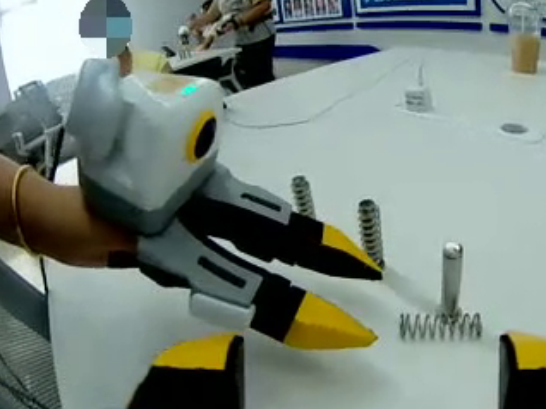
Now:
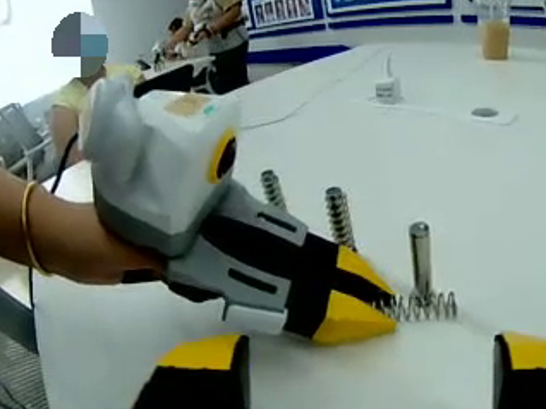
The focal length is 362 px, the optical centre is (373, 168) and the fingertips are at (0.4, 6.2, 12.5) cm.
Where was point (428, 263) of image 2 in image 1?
[458, 284]
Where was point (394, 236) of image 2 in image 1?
[426, 255]
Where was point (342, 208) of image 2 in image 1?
[374, 222]
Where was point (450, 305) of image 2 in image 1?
[475, 325]
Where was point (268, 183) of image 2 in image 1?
[299, 189]
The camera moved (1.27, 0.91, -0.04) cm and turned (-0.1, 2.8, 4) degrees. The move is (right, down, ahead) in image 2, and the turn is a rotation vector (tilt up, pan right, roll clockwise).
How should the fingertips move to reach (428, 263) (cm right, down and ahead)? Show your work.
In image 1: (458, 284)
Lens distortion: too large to triangulate
Estimated depth ≈ 20.5 cm
Right of the camera ≈ 3.2 cm
Down from the camera ≈ 5.6 cm
Offset = (right, down, depth) - fingertips = (3.2, 5.6, 20.5) - (0.4, 6.2, 12.5) = (2.8, -0.6, 8.0) cm
If I closed now, would that point be between the fingertips? no
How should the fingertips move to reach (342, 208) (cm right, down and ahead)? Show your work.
In image 1: (374, 222)
Lens distortion: small
Corrected for the turn = (374, 222) rotated by (0.1, -2.8, -4) degrees = (360, 222)
Parallax in x = 360 - 342 = 18 px
Pixels from centre = 360 - 373 = -13 px
Depth = (focal length * move right - pixels from centre * move ahead) / parallax = (362 * 1.27 - (-13) * (-0.04)) / 18 = (459.74 - 0.52) / 18 = 459.22 / 18 = 25.5 cm
Right of the camera = (x - centre x) * depth / focal length = (342 - 373) * 25.5 / 362 = -2.2 cm
Down from the camera = (y - centre y) * depth / focal length = (208 - 168) * 25.5 / 362 = 2.8 cm
Offset = (right, down, depth) - fingertips = (-2.2, 2.8, 25.5) - (0.4, 6.2, 12.5) = (-2.6, -3.4, 13.0) cm
If I closed now, would that point be between the fingertips? no
